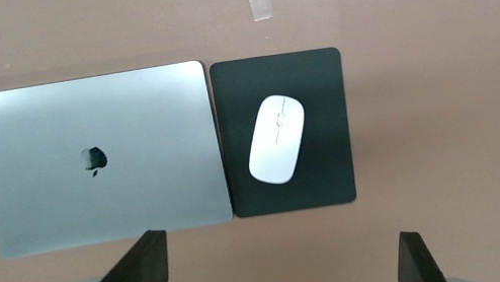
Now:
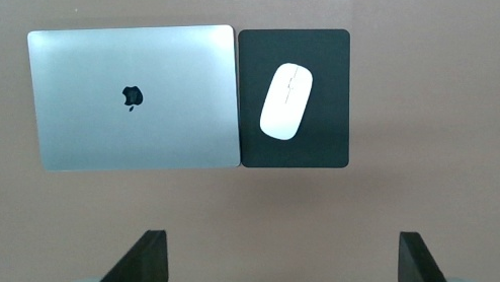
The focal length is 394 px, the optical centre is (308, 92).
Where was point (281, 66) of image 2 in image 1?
[266, 100]
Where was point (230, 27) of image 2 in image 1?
[198, 63]
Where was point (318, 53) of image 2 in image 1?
[306, 79]
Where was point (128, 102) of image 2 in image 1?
[89, 167]
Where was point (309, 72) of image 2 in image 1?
[298, 103]
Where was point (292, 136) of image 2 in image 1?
[288, 178]
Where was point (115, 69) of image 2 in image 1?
[68, 130]
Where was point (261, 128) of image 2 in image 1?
[252, 173]
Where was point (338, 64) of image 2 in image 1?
[331, 88]
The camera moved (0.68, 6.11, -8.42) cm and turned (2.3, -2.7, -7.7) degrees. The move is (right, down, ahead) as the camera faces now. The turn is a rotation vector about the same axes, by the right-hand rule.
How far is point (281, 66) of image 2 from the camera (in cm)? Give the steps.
In image 1: (266, 100)
Lens distortion: small
Without the rotation = (266, 100) rotated by (-2.3, 2.7, 7.7) degrees = (283, 111)
Shift in y = 111 - 66 = 45 px
Pixels from centre = 111 - 92 = 19 px
Depth = (focal length * move down - pixels from centre * move ahead) / shift = (394 * 6.11 - 19 * (-8.42)) / 45 = (2407.34 - (-159.98)) / 45 = 2567.32 / 45 = 57.1 cm
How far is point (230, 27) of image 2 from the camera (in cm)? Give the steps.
In image 1: (198, 63)
Lens distortion: small
Without the rotation = (198, 63) rotated by (-2.3, 2.7, 7.7) degrees = (222, 66)
Shift in y = 66 - 27 = 39 px
Pixels from centre = 66 - 92 = -26 px
Depth = (focal length * move down - pixels from centre * move ahead) / shift = (394 * 6.11 - (-26) * (-8.42)) / 39 = (2407.34 - 218.92) / 39 = 2188.42 / 39 = 56.1 cm
